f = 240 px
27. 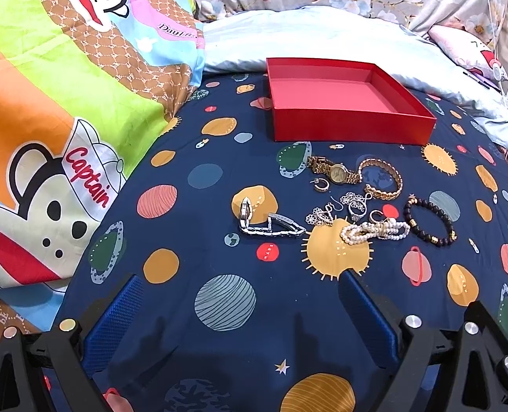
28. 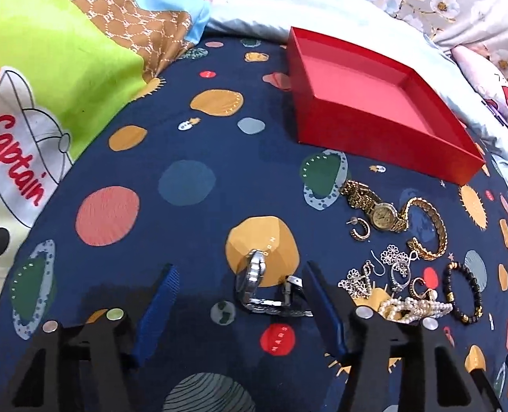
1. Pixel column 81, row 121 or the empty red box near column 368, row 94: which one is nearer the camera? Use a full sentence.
Of the two, pixel column 81, row 121 and the empty red box near column 368, row 94, the one nearest the camera is pixel column 81, row 121.
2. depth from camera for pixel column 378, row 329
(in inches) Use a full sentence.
Measured from the camera, pixel column 378, row 329 is 2.5 inches away.
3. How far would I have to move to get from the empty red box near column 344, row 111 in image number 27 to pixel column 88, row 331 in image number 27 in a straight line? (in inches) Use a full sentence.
In the real scene, the empty red box near column 344, row 111 in image number 27 and pixel column 88, row 331 in image number 27 are separated by 12.1 inches, point to point.
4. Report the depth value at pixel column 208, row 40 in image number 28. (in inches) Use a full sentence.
Measured from the camera, pixel column 208, row 40 in image number 28 is 13.3 inches away.
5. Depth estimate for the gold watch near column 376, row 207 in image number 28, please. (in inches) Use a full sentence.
Relative to the camera, the gold watch near column 376, row 207 in image number 28 sits at a depth of 6.6 inches.
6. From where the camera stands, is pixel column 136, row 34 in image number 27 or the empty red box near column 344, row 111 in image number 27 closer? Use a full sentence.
Comparing how far pixel column 136, row 34 in image number 27 and the empty red box near column 344, row 111 in image number 27 are from the camera, the nearer is the empty red box near column 344, row 111 in image number 27.
